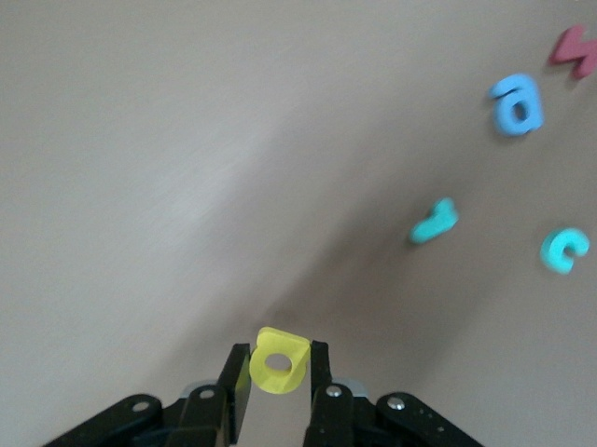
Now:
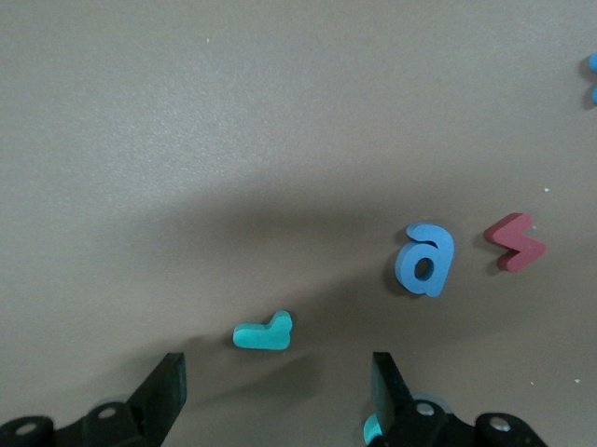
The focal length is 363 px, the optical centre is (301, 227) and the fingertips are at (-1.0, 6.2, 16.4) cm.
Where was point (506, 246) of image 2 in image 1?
[573, 58]
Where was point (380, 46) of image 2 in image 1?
out of view
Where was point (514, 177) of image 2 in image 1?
[548, 4]
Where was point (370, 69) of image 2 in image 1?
out of view
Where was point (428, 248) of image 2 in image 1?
[514, 95]
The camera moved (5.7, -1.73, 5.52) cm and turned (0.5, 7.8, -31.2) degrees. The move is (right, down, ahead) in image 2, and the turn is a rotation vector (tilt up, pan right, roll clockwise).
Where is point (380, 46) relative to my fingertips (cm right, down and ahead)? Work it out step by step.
Same point in image 1: out of view, so can't triangulate
Estimated depth ≈ 15.9 cm
Right of the camera ≈ 3.5 cm
Down from the camera ≈ -8.1 cm
From the fingertips = (right, down, depth) − fingertips = (3.5, -8.1, 15.9) − (-1.0, 6.2, 16.4) = (4.5, -14.3, -0.5) cm
Between the fingers? no
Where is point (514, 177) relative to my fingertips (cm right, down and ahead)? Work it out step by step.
Same point in image 1: (548, 4)
Lens distortion: small
Without the rotation = (548, 4) rotated by (-0.5, -7.8, 31.2) degrees = (551, 161)
Parallax in x = 551 − 514 = 37 px
Pixels from centre = 551 − 301 = 250 px
Depth = (focal length × move right − pixels from centre × move ahead) ÷ parallax = (363 × 5.7 − 250 × 5.52) ÷ 37 = (2069.1 − 1380) ÷ 37 = 689.1 ÷ 37 = 18.6 cm
Right of the camera = (x − centre x) × depth ÷ focal length = (514 − 301) × 18.6 ÷ 363 = 10.9 cm
Down from the camera = (y − centre y) × depth ÷ focal length = (177 − 227) × 18.6 ÷ 363 = -2.6 cm
From the fingertips = (right, down, depth) − fingertips = (10.9, -2.6, 18.6) − (-1.0, 6.2, 16.4) = (11.9, -8.8, 2.2) cm
Between the fingers? no
